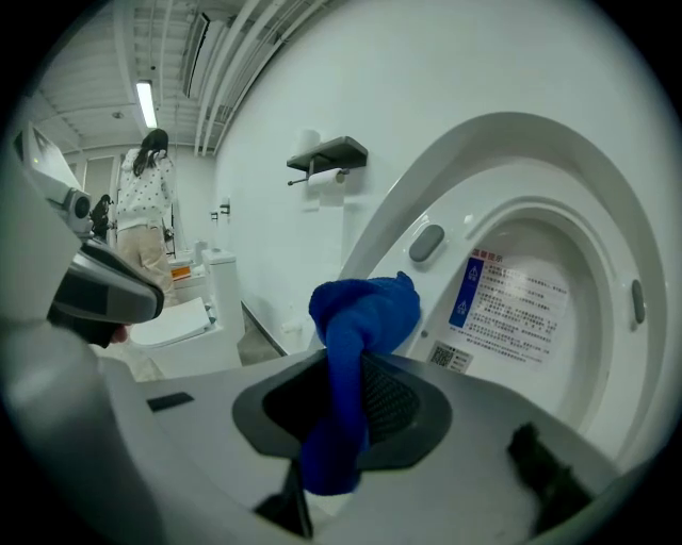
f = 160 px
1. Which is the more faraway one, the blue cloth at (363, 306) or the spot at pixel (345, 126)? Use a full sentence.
Between the blue cloth at (363, 306) and the spot at pixel (345, 126), the greater distance from the camera belongs to the spot at pixel (345, 126).
